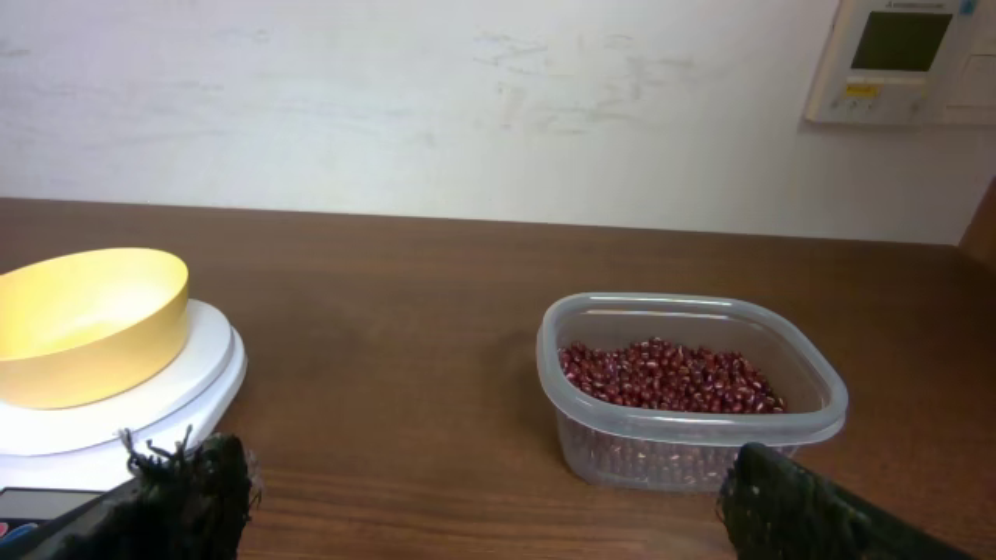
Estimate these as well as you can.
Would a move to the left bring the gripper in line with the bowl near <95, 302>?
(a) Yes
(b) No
a
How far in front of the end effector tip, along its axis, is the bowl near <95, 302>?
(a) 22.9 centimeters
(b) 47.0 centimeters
a
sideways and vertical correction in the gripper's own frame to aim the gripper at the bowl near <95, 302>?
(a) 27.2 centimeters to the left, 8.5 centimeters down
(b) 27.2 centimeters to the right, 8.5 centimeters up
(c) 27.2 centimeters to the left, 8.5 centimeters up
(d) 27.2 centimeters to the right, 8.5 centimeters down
a
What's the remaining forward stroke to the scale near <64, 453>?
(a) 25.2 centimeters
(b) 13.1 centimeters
b
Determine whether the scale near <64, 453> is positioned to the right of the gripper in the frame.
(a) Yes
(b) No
b
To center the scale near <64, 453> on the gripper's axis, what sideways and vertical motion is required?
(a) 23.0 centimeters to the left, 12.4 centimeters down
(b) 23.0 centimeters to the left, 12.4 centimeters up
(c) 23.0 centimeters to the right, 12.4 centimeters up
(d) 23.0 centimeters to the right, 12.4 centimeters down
a
